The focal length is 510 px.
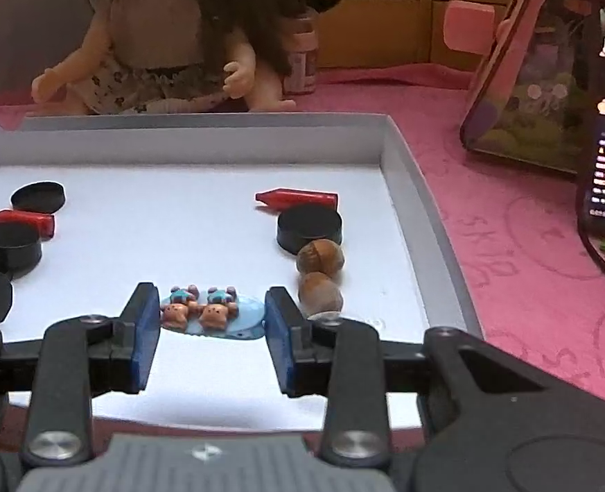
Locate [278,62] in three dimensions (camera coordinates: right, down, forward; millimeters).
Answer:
(-17, -147, 399)

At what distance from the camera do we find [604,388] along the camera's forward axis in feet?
0.616

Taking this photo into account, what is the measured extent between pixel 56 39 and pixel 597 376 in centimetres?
50.5

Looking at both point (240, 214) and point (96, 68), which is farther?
point (96, 68)

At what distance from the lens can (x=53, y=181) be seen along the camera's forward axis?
0.307 meters

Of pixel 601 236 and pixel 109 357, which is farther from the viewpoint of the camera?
pixel 601 236

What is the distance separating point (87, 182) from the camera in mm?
308

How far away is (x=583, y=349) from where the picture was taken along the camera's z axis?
206mm

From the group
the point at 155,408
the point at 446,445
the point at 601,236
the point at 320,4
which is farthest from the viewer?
the point at 320,4

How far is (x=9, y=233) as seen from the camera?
0.774 feet

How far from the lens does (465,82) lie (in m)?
0.454

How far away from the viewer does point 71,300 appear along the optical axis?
0.223 meters

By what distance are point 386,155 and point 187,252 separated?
0.140m

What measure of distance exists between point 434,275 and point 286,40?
26.1cm

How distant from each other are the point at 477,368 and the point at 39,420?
7.0 cm

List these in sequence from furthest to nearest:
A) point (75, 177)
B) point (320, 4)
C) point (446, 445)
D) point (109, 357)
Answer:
point (320, 4)
point (75, 177)
point (109, 357)
point (446, 445)

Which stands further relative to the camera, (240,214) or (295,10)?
(295,10)

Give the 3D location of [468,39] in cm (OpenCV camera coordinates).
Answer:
(12.5, -14.2, 33.9)

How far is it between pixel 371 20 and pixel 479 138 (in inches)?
7.56

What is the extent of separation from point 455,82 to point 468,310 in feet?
1.101

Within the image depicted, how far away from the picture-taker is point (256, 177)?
12.49 inches

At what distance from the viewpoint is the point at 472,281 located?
246 mm

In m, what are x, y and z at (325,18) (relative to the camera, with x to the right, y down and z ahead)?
(0.027, -0.209, 0.450)
